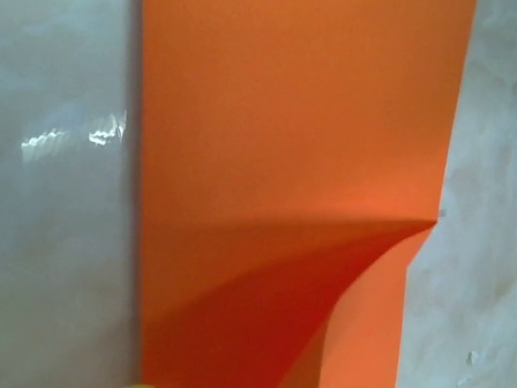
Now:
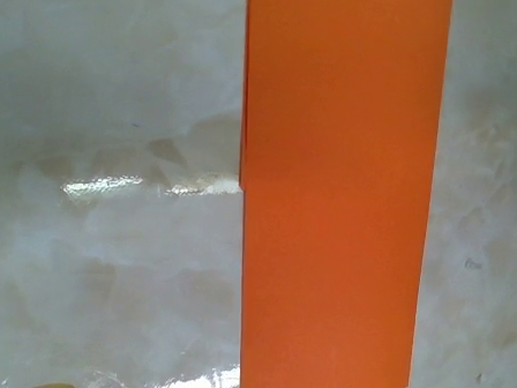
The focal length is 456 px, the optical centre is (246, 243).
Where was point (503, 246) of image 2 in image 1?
[472, 170]
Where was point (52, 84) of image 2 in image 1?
out of view
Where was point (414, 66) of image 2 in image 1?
out of view
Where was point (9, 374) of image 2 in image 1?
out of view
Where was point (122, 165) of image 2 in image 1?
out of view
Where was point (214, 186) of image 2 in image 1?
out of view
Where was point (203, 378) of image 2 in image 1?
out of view
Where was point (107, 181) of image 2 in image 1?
out of view
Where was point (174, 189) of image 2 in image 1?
out of view
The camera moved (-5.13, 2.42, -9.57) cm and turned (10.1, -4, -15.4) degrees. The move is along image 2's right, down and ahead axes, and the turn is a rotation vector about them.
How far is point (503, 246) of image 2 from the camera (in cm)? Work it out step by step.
In image 1: (472, 170)
Lens distortion: small
With the camera's turn undone = (472, 170) rotated by (-10.1, 4, 15.4) degrees = (514, 318)
Shift in y = 318 - 246 = 72 px
Pixels from centre = 318 - 243 = 75 px
Depth = (focal length * move down - pixels from centre * move ahead) / shift = (456 * 2.42 - 75 * (-9.57)) / 72 = (1103.52 - (-717.75)) / 72 = 1821.27 / 72 = 25.3 cm
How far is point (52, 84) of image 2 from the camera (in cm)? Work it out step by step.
In image 1: out of view, so can't triangulate
Estimated depth ≈ 14.2 cm
